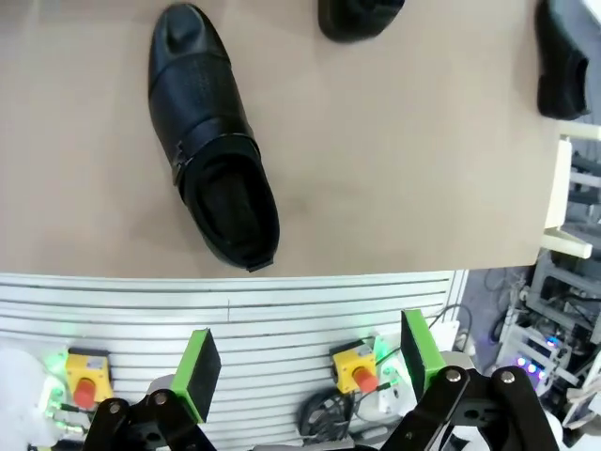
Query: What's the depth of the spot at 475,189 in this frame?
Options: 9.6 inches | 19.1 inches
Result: 19.1 inches
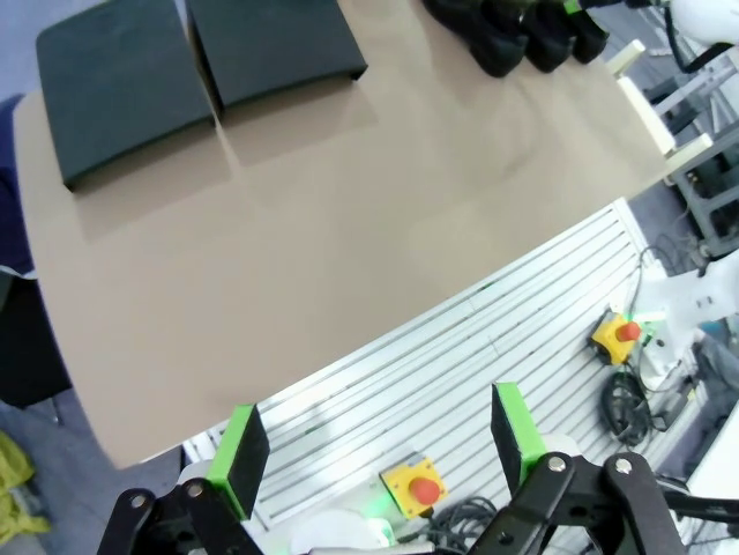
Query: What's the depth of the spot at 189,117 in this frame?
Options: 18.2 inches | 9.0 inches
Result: 18.2 inches
